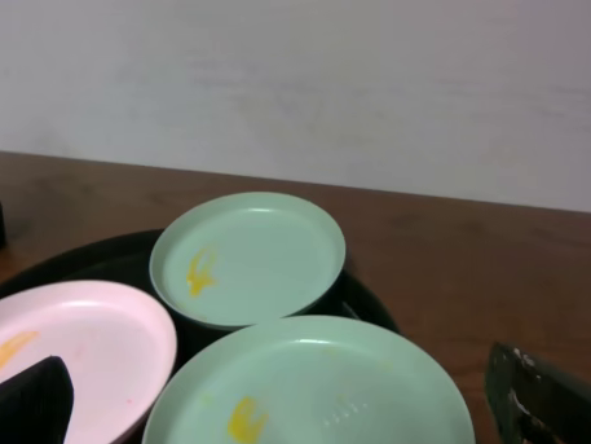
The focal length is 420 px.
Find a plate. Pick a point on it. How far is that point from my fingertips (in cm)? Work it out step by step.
Where the fingertips would meet: at (264, 385), depth ≈ 9.5 cm
Plate: at (313, 390), depth ≈ 28.6 cm
Ahead = object depth - fingertip depth = 28.6 - 9.5 = 19.1 cm
Right of the fingertips ≈ 3.3 cm
Down from the fingertips ≈ 7.4 cm
Total distance = √(ahead² + right² + down²) = √(19.1² + 3.3² + 7.4²) = 20.7 cm
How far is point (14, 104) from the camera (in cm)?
69.6
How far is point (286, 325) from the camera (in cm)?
32.3
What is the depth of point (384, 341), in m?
0.304
